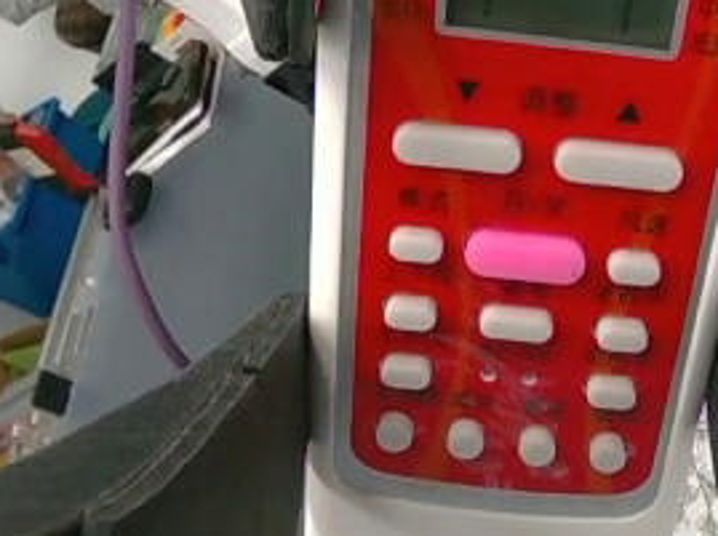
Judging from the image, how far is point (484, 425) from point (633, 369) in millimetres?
21 millimetres
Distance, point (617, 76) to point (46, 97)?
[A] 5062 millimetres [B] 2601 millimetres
B
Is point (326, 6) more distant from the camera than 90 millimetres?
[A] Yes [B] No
A
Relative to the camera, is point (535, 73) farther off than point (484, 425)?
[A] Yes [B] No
B
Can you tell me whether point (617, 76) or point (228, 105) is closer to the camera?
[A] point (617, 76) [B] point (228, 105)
A
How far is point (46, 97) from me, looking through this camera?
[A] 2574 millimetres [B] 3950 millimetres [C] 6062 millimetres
A
